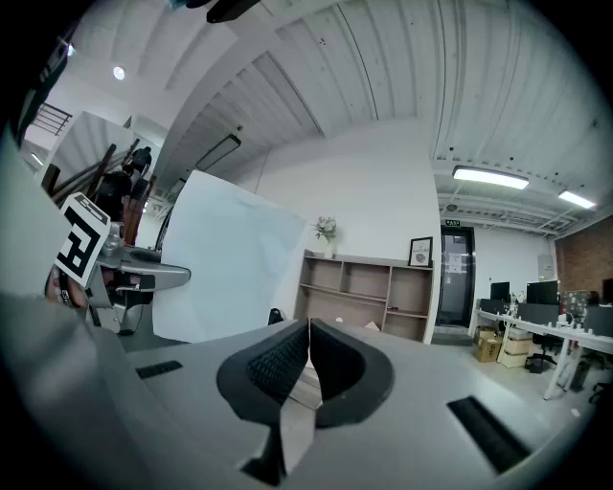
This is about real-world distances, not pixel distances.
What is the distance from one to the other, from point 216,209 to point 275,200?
1.560 m

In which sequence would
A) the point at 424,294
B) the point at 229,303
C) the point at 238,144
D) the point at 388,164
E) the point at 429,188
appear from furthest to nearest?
1. the point at 238,144
2. the point at 388,164
3. the point at 429,188
4. the point at 424,294
5. the point at 229,303

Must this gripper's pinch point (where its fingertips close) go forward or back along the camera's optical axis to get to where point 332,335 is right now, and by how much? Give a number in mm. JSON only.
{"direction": "back", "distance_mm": 28}

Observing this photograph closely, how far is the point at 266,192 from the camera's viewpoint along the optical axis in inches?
69.96

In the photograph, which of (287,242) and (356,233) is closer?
(287,242)

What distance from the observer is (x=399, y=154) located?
1102 mm

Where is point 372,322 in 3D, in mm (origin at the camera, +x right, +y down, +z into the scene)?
(405, 496, 831)

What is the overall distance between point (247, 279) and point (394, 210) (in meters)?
1.154

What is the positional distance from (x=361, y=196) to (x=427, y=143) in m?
0.938

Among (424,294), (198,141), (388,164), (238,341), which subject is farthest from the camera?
(198,141)

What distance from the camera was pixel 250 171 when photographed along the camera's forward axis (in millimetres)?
2142

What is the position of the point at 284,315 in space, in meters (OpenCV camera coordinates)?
(-0.223, 0.628, 1.233)

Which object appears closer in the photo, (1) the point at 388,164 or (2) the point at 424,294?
(2) the point at 424,294

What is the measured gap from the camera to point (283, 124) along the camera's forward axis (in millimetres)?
1628

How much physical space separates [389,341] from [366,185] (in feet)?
4.416

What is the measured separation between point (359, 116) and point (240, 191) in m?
2.005

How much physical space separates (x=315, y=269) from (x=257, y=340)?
1.146 metres

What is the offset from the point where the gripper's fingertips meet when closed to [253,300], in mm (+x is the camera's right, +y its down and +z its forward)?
(-97, 49, 144)

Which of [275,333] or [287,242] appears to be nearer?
[275,333]

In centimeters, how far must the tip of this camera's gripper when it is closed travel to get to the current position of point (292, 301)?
121.9

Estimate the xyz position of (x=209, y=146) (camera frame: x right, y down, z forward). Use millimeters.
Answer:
(-1777, -1768, 1966)

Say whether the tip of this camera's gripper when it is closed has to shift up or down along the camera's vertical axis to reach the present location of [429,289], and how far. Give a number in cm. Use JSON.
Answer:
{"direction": "down", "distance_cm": 21.4}

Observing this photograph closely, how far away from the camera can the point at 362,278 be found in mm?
1021

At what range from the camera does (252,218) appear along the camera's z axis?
23.5cm

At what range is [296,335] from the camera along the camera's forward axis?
87mm

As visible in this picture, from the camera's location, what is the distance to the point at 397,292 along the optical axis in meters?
0.887

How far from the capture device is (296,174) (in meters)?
1.611
